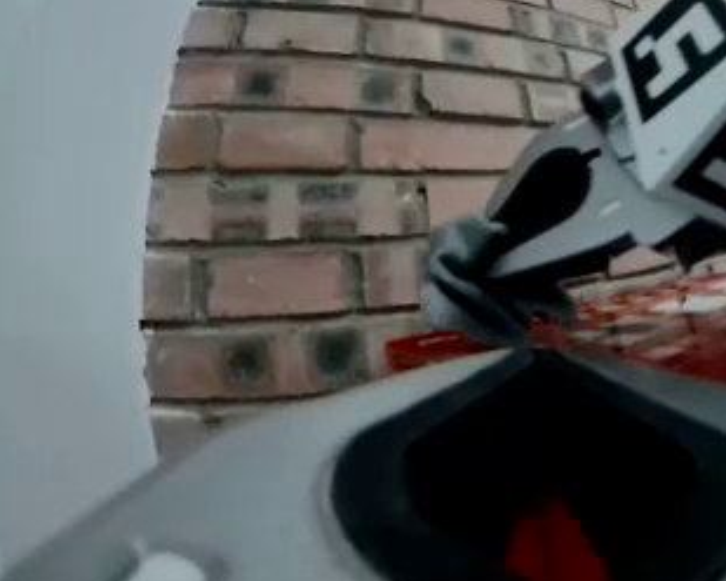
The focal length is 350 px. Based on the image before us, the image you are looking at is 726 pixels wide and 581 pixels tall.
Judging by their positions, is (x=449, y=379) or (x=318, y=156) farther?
(x=318, y=156)

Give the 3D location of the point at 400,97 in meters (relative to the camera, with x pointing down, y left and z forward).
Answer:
(-0.181, -0.026, 0.311)

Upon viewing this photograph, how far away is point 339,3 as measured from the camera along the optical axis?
0.311 meters

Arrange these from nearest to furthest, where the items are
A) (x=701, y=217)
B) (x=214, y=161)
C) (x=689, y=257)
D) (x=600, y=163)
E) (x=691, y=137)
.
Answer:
(x=691, y=137) < (x=701, y=217) < (x=689, y=257) < (x=600, y=163) < (x=214, y=161)

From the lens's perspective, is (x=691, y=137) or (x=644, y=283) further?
(x=644, y=283)

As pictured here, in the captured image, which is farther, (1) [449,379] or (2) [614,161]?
(2) [614,161]

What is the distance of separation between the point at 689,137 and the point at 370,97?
0.295 metres

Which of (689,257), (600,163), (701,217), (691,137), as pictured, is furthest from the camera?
(600,163)

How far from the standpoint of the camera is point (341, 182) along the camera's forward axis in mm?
311

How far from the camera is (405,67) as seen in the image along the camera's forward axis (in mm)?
311

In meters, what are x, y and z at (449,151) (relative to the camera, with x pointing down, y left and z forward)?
(-0.129, -0.076, 0.312)

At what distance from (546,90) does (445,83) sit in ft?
0.404

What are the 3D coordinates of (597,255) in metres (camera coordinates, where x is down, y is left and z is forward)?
(-0.011, -0.107, 0.142)

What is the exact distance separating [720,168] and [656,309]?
183mm

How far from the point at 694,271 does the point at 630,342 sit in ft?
0.995

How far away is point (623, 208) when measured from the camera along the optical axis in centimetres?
12.4

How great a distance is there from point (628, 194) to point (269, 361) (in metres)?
0.282

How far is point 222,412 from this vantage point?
12.12 inches

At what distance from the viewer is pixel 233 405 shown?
308 millimetres

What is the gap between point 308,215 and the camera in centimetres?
31.0

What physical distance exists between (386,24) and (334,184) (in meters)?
0.184

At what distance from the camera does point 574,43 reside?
316mm

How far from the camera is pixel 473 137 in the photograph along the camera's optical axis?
312mm
